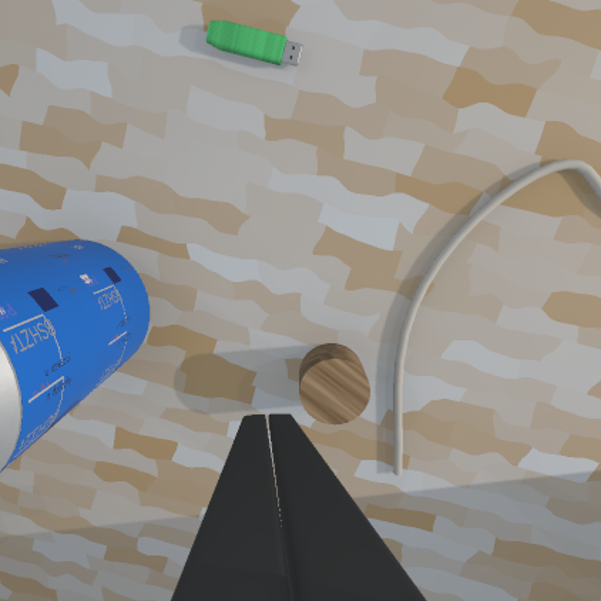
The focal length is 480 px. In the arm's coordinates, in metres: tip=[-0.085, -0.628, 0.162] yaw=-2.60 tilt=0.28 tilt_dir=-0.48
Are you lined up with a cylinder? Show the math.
Cylinder: pixel (333, 385)
Where the gripper would land: (279, 336)
Offset right in the picture ≈ 0.026 m
Offset up in the picture ≈ -0.015 m
Picture right, in the arm's axes = (cos(yaw), sin(yaw)) = (cos(-2.60), sin(-2.60)) = (-0.857, -0.516)
Picture up, in the arm's axes = (-sin(yaw), cos(yaw)) = (0.516, -0.857)
Move = offset right · picture right + offset up · picture up = 0.026 · (-0.857, -0.516) + (-0.015) · (0.516, -0.857) = (-0.030, -0.001) m
Goal = tip + move = (-0.085, -0.628) + (-0.030, -0.001) = (-0.115, -0.629) m
Distance to move = √((-0.030)² + (-0.001)²) = 0.030 m
Lined up (within 0.02 m)? 0.030 ≥ 0.02, so no
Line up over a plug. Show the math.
Plug: pixel (252, 43)
Where the gripper would land: (279, 336)
Offset right in the picture ≈ -0.009 m
Offset up in the picture ≈ 0.126 m
Picture right, in the arm's axes = (cos(yaw), sin(yaw)) = (cos(-2.60), sin(-2.60)) = (-0.857, -0.516)
Picture up, in the arm's axes = (-sin(yaw), cos(yaw)) = (0.516, -0.857)
Move = offset right · picture right + offset up · picture up = -0.009 · (-0.857, -0.516) + 0.126 · (0.516, -0.857) = (0.073, -0.103) m
Goal = tip + move = (-0.085, -0.628) + (0.073, -0.103) = (-0.012, -0.731) m
Distance to move = √(0.073² + (-0.103)²) = 0.126 m
Already lined up (within 0.02 m)? 0.126 ≥ 0.02, so no
